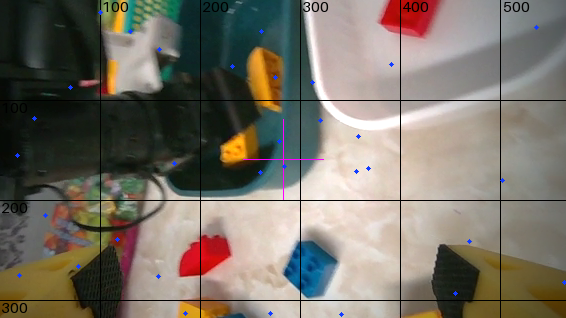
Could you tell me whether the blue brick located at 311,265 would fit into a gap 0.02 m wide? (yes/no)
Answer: no
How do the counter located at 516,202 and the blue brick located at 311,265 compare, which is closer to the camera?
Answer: counter
